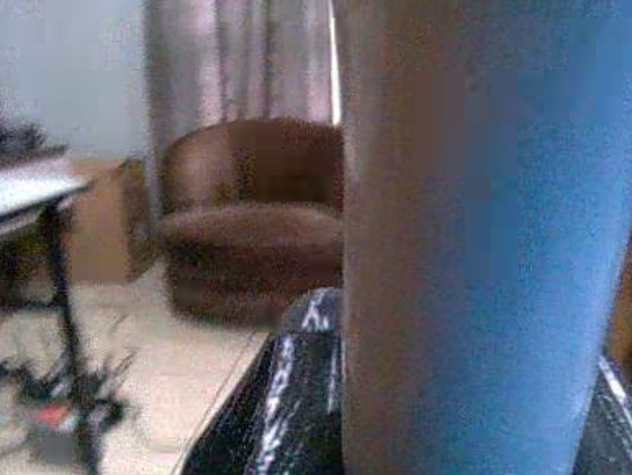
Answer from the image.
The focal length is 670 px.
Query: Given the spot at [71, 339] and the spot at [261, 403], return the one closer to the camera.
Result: the spot at [261, 403]
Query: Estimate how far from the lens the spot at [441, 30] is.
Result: ~6.3 cm
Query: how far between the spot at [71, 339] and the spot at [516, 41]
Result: ~116.7 cm
